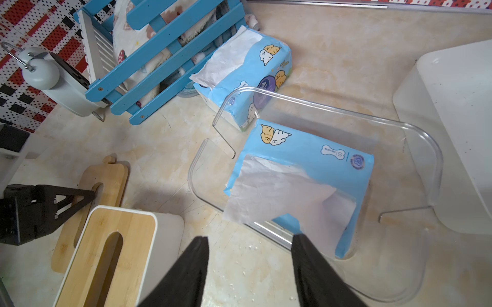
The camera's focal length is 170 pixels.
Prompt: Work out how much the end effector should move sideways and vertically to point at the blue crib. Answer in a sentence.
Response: The horizontal and vertical correction to target the blue crib is 15 cm left and 14 cm up.

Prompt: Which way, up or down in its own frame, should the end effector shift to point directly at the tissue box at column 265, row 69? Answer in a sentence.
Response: To aim directly at the tissue box at column 265, row 69, the end effector must shift, in its own frame, up.

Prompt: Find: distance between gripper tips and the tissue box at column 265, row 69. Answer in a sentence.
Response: The gap from the gripper tips to the tissue box at column 265, row 69 is around 23 cm.

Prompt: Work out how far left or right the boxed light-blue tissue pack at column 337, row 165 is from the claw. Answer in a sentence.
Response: For the fingers to line up with the boxed light-blue tissue pack at column 337, row 165, the hand should shift 9 cm right.

